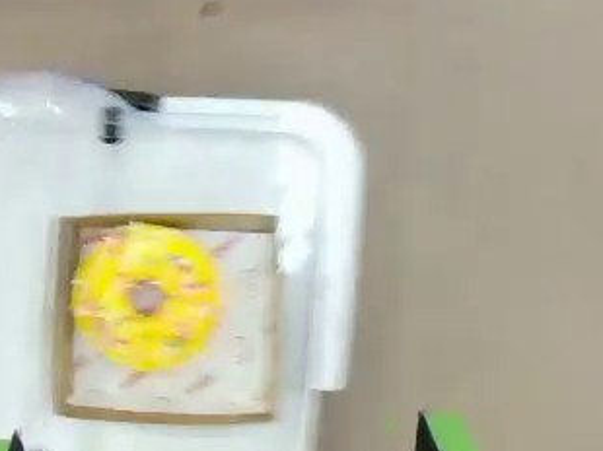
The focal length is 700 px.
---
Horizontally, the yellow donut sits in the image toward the left.
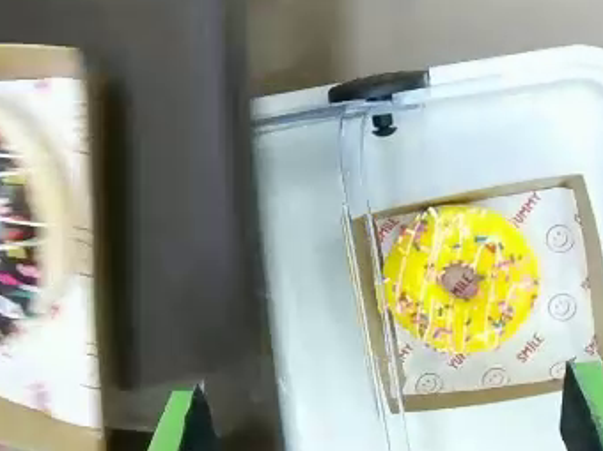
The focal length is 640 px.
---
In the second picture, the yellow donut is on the right.
